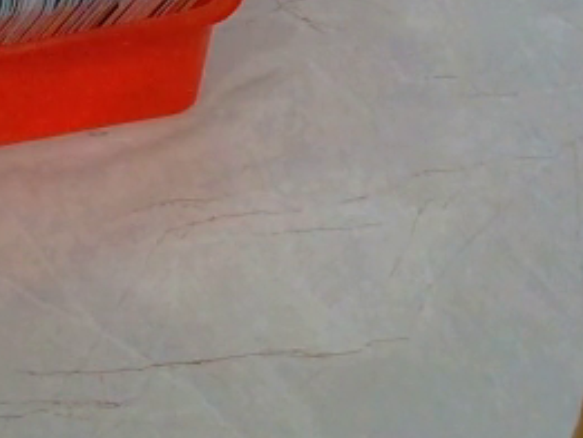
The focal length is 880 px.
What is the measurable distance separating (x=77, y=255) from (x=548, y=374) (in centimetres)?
9.4

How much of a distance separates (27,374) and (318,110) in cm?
8.9

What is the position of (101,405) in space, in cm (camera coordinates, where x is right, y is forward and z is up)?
(-3.6, 16.8, -3.5)

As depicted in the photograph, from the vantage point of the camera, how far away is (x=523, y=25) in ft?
0.75

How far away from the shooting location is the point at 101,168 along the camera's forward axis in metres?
0.20

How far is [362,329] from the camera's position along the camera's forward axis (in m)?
0.18

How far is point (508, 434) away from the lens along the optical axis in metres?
0.17

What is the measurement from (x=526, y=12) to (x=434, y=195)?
0.06 metres

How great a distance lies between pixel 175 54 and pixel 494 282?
79 millimetres

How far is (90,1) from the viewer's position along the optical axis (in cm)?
16.9

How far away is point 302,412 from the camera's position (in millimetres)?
171

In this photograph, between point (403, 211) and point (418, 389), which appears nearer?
point (418, 389)

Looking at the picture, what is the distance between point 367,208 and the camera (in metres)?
0.20

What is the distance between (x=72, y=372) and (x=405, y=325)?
0.215 feet

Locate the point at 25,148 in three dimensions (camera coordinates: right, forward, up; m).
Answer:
(-0.061, 0.197, 0.016)

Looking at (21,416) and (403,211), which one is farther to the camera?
(403,211)

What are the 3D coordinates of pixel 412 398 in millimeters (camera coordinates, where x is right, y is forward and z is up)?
(21, 175, -33)

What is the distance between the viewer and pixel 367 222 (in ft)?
0.64

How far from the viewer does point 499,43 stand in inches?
8.84
